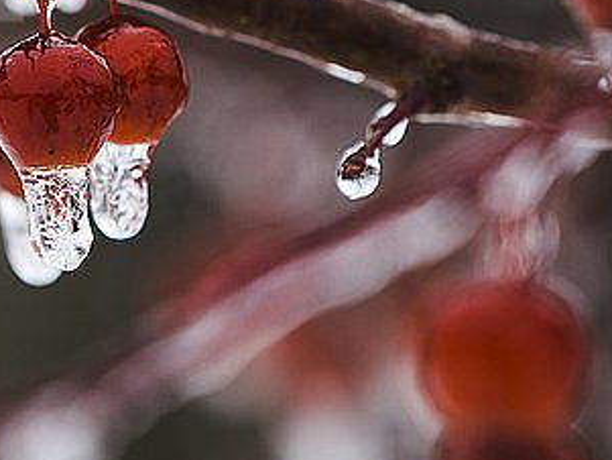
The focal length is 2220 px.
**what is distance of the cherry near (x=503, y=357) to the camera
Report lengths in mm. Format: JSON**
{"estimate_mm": 132}

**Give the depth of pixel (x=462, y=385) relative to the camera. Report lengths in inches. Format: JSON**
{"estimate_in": 5.3}

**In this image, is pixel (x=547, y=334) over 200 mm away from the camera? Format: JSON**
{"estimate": false}

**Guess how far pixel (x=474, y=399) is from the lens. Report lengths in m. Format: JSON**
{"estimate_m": 0.133}

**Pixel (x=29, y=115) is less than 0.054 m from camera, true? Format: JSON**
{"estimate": false}

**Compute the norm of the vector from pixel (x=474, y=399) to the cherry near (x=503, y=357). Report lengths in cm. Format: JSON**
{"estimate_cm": 0.3}

